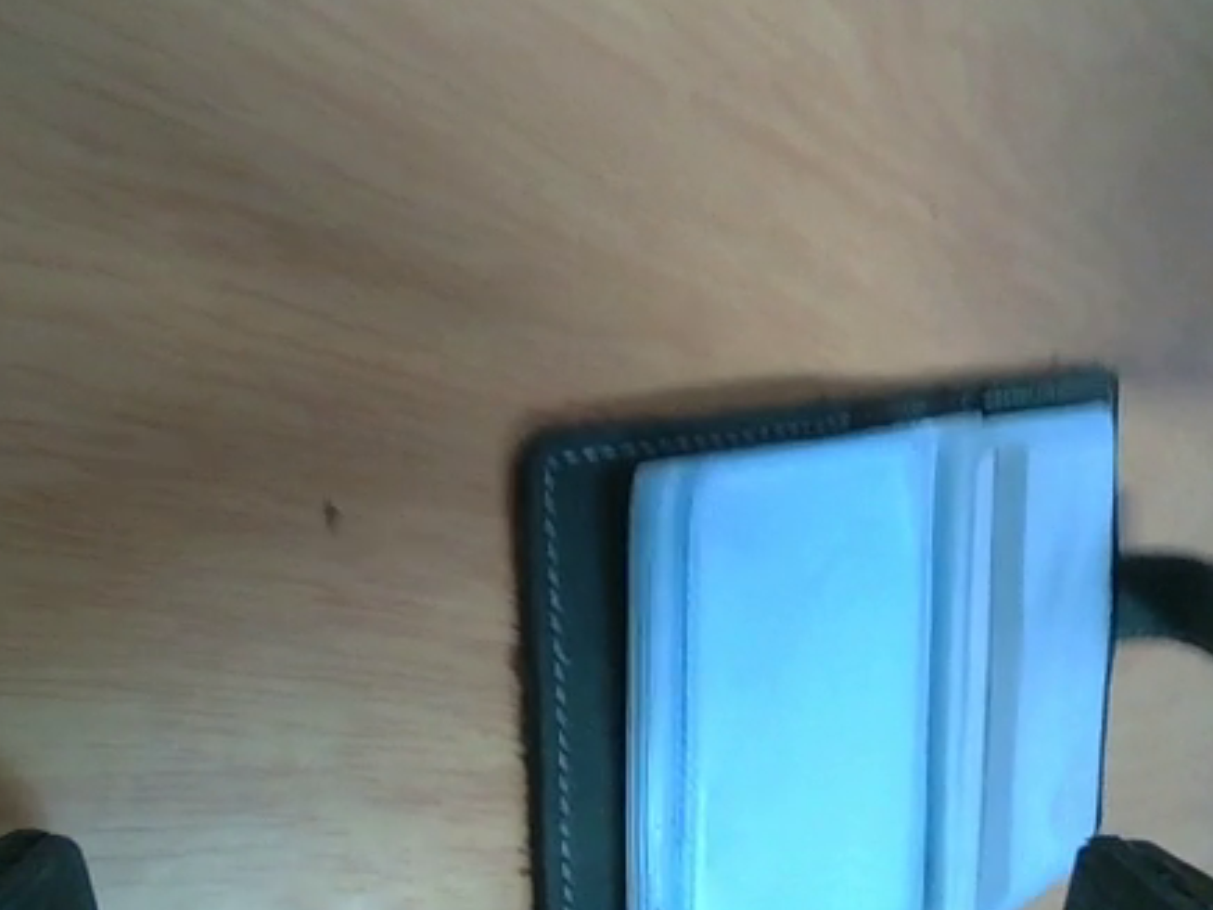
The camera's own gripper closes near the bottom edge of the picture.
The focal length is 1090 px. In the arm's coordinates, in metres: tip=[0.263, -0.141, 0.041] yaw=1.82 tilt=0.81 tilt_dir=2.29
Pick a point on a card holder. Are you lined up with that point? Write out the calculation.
Card holder: at (574, 477)
Where the gripper would land if lowered straight down: (364, 785)
Offset right in the image ≈ 0.027 m
Offset up in the image ≈ 0.032 m
Image right, in the arm's axes = (cos(yaw), sin(yaw)) = (cos(1.82), sin(1.82)) = (-0.247, 0.969)
Image up, in the arm's axes = (-sin(yaw), cos(yaw)) = (-0.969, -0.247)
Move = offset right * image right + offset up * image up = 0.027 * (-0.247, 0.969) + 0.032 * (-0.969, -0.247) = (-0.038, 0.018) m
Target = tip + move = (0.263, -0.141) + (-0.038, 0.018) = (0.225, -0.123) m
Length of the move = sqrt((-0.038)^2 + 0.018^2) = 0.042 m
Lined up (within 0.02 m)? 0.042 >= 0.02, so no
